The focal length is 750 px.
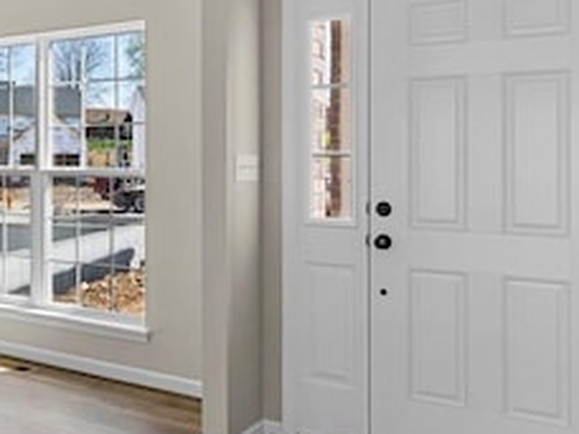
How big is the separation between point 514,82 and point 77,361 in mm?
2916

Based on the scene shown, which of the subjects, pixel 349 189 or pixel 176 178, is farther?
pixel 176 178

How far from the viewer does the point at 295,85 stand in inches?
134

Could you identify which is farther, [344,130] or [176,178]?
[176,178]

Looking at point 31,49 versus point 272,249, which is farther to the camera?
point 31,49

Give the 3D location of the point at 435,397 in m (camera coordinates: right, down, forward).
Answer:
(0.56, 0.72, 3.32)

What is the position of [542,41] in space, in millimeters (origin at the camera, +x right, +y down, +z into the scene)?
(926, -675, 3032)

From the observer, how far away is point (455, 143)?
3.19m

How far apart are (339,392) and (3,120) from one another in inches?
114

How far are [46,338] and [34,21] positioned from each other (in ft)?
6.59

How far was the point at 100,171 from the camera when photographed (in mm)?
4495

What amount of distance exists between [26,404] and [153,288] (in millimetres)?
935

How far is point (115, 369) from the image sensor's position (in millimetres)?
4374

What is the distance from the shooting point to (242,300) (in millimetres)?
3413

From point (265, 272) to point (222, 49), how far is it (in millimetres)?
1058

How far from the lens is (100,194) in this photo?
453 cm

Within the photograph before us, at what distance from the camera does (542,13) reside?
302 centimetres

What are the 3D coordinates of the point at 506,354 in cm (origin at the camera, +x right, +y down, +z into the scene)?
(81, 52, 320)

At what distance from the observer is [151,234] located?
4252 millimetres

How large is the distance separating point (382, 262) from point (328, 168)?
0.46 metres

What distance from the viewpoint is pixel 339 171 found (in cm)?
341
